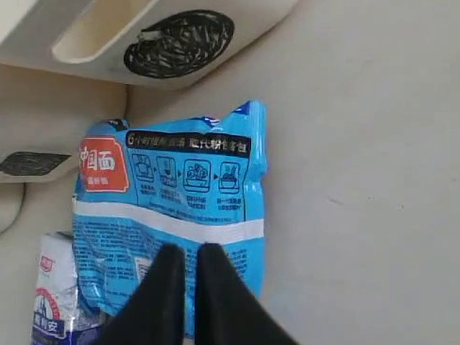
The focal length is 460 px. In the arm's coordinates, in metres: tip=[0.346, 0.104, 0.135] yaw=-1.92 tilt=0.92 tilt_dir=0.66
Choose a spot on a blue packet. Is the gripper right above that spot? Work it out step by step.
Blue packet: pixel (169, 200)
Going straight down, the gripper lands at: (415, 243)
Offset right in the picture ≈ -0.115 m
Offset up in the picture ≈ 0.015 m
Picture right, in the arm's axes = (cos(yaw), sin(yaw)) = (cos(-1.92), sin(-1.92)) = (-0.342, -0.940)
Picture up, in the arm's axes = (-sin(yaw), cos(yaw)) = (0.940, -0.342)
Move = offset right × picture right + offset up × picture up = -0.115 × (-0.342, -0.940) + 0.015 × (0.940, -0.342) = (0.053, 0.103) m
New position = tip + move = (0.346, 0.104) + (0.053, 0.103) = (0.399, 0.207) m
Distance to move = √(0.053² + 0.103²) = 0.116 m
Lined up (within 0.02 m)? 0.116 ≥ 0.02, so no
